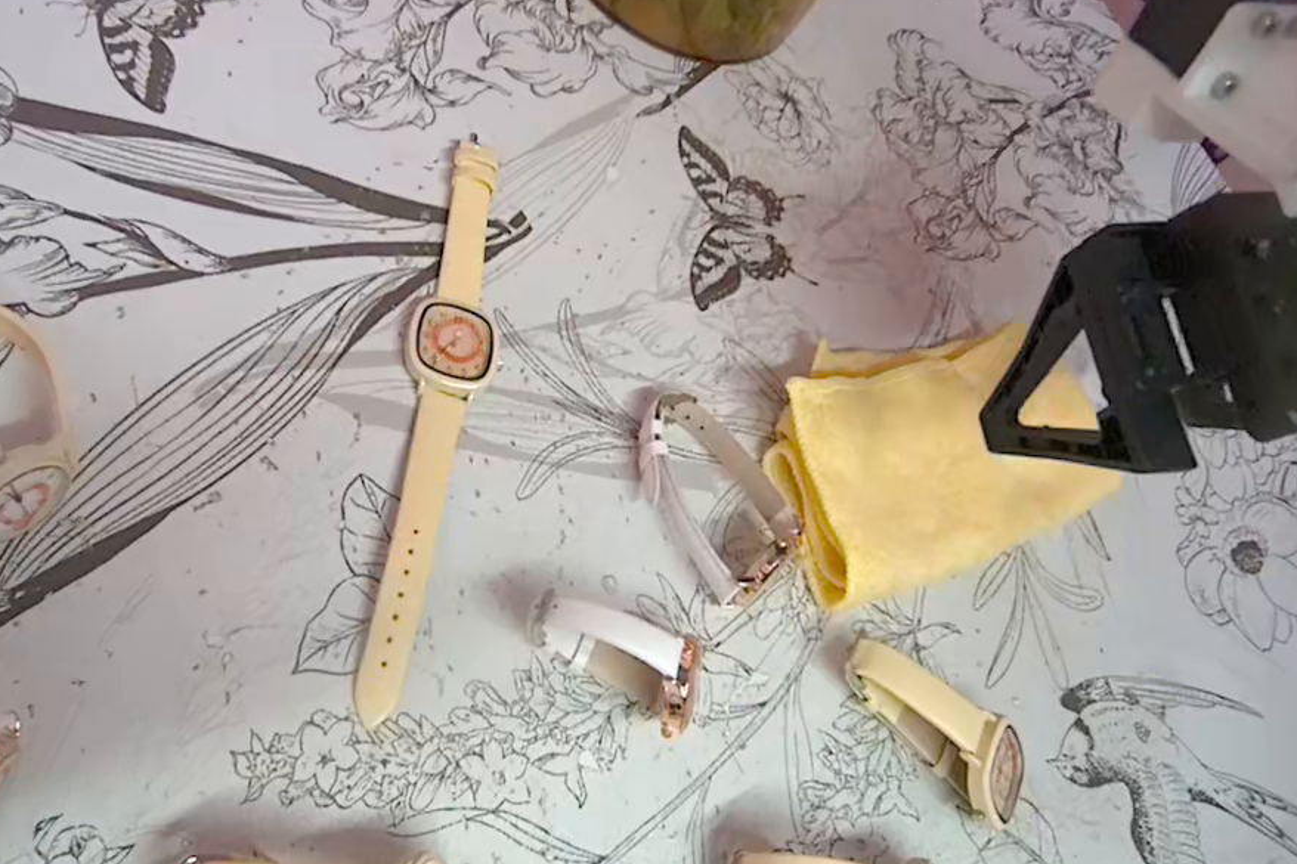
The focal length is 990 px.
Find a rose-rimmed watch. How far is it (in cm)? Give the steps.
Position in the image: (616, 646)
Opposite edges: (557, 596), (705, 706)
Apparent span = √((705 - 557)² + (706 - 596)²) = 184 px
Real span ≈ 5.7 cm
Depth = focal length · real span / apparent span = 990 · 5.7 / 184 = 30.7 cm
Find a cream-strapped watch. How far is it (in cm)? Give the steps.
Position in the image: (449, 333)
Opposite edges: (397, 710), (479, 146)
Apparent span = √((479 - 397)² + (710 - 146)²) = 570 px
Real span ≈ 20.9 cm
Depth = focal length · real span / apparent span = 990 · 20.9 / 570 = 36.3 cm
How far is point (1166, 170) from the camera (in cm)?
57.7
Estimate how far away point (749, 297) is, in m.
0.427
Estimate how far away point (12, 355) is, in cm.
31.3
